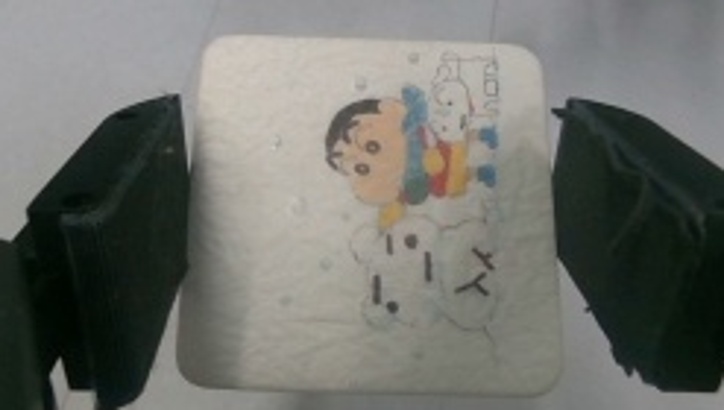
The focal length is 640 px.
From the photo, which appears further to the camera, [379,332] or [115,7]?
[115,7]

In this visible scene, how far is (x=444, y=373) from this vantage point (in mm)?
86

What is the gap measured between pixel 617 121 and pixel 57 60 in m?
0.175

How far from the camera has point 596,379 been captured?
0.542 ft

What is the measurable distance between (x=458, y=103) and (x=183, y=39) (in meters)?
0.136

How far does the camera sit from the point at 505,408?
0.526 ft

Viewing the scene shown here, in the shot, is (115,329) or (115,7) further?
(115,7)

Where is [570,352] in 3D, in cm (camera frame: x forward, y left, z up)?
(16.8, -5.4, -3.8)

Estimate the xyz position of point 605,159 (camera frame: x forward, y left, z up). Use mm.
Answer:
(84, -31, 6)

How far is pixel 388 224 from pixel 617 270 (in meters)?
0.030

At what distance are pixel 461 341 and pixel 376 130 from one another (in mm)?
32

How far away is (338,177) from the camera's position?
0.092 metres

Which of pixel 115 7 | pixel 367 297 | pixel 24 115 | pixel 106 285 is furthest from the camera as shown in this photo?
pixel 115 7

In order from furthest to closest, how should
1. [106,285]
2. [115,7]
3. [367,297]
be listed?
[115,7], [367,297], [106,285]

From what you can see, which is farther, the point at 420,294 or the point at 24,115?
the point at 24,115

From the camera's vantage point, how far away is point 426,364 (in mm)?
86

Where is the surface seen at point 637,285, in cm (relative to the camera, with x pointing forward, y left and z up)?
(7.8, -3.3, -1.0)

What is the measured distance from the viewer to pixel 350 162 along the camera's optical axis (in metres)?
0.092

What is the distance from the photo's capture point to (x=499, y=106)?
0.320ft

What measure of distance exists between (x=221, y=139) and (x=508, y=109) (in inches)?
1.71

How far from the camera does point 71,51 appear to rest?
200mm

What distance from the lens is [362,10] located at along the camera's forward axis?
21.6cm

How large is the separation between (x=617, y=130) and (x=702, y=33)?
0.542 feet
